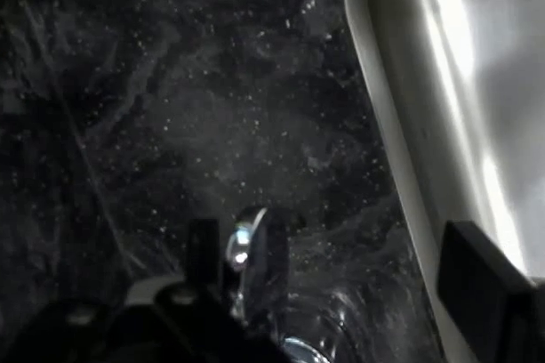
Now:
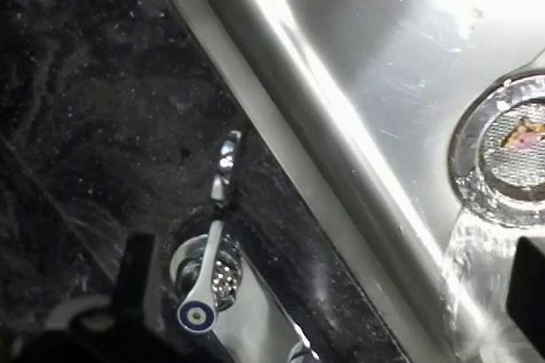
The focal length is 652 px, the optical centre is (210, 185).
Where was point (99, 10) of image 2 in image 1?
[245, 6]
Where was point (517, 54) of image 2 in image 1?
out of view
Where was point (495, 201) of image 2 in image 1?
out of view
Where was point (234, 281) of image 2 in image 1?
out of view
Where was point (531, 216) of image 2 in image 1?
out of view
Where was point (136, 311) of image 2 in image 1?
on the gripper
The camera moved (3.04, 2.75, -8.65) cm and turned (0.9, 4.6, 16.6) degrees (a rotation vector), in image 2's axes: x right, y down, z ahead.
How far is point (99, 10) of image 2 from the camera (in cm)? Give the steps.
Match in image 1: (245, 6)
Lens distortion: small
With the camera's turn undone = (245, 6) rotated by (-0.9, -4.6, -16.6) degrees = (142, 21)
Parallax in x = 142 - 99 = 43 px
Pixels from centre = 142 - 210 = -68 px
Depth = (focal length * move right - pixels from centre * move ahead) / parallax = (652 * 3.04 - (-68) * (-8.65)) / 43 = (1982.08 - 588.2) / 43 = 1393.88 / 43 = 32.4 cm
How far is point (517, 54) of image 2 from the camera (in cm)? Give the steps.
Match in image 1: out of view, so can't triangulate
Estimated depth ≈ 44.1 cm
